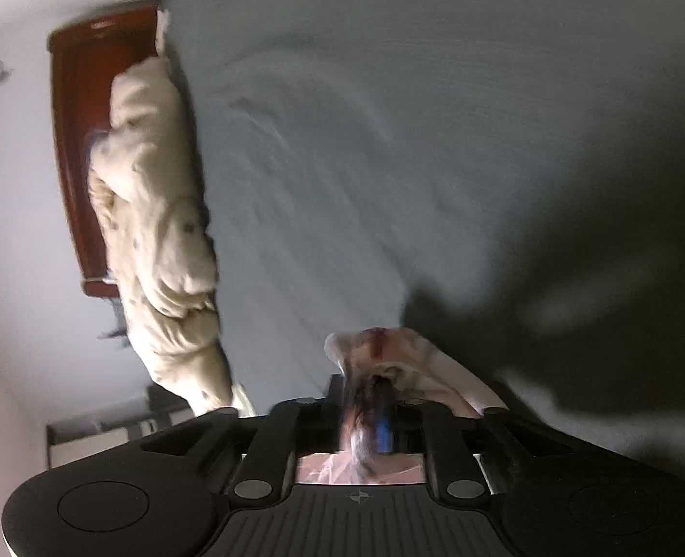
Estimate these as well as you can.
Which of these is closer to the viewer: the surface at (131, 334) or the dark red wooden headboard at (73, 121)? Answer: The surface at (131, 334) is nearer.
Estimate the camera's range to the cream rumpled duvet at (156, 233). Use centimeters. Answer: The cream rumpled duvet at (156, 233) sits about 56.6 centimeters away.
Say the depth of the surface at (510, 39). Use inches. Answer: It's about 3.5 inches away.
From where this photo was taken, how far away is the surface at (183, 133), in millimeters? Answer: It's roughly 637 millimeters from the lens.
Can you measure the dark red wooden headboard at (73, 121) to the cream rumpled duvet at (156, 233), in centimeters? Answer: ~131.3 centimeters
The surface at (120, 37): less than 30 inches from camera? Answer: No.
